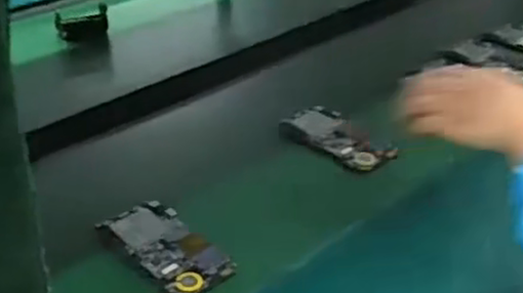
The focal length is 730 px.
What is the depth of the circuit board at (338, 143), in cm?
80.4
